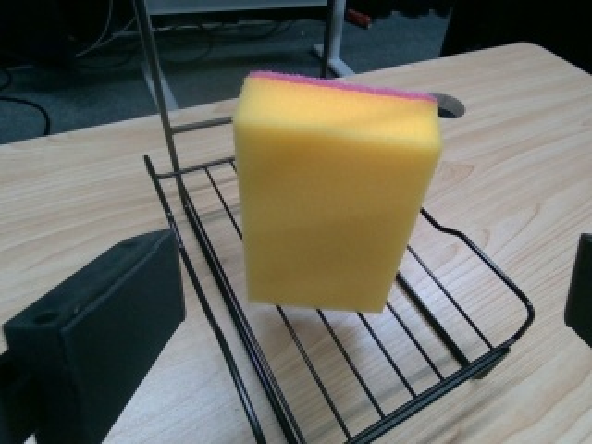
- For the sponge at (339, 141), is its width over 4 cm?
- yes
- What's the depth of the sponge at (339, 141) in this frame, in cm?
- 13.0 cm
